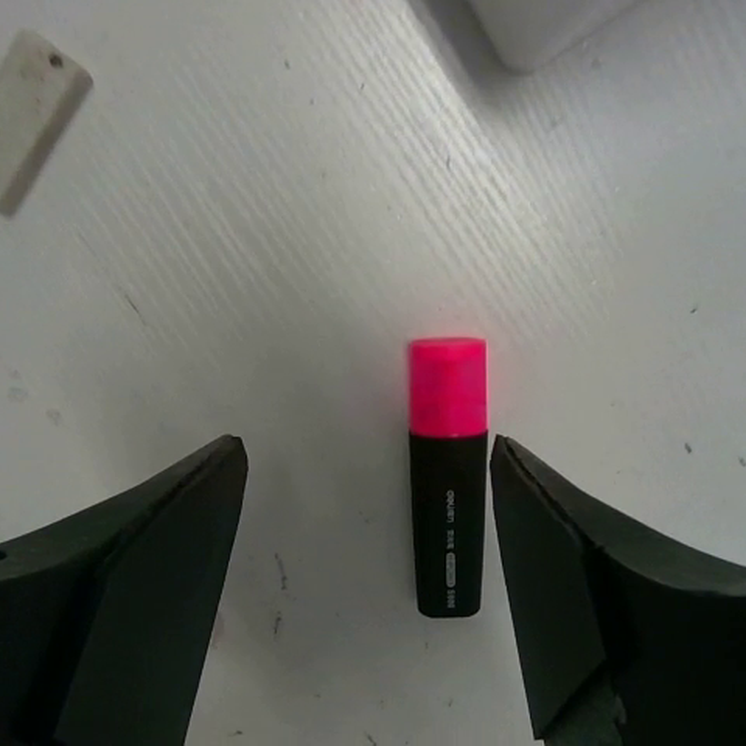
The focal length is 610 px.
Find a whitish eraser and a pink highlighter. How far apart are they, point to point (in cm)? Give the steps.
Whitish eraser: at (38, 89), depth ~ 18.9 cm
Pink highlighter: at (448, 379), depth ~ 20.5 cm
Gap across the image ~ 15.9 cm
Depth gap = 20.5 - 18.9 = 1.6 cm
Distance = sqrt(gap across the image**2 + depth gap**2) = sqrt(15.9**2 + 1.6**2) = 16.0 cm
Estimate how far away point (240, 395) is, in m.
0.221
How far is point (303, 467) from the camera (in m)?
0.227
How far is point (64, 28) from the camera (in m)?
0.195
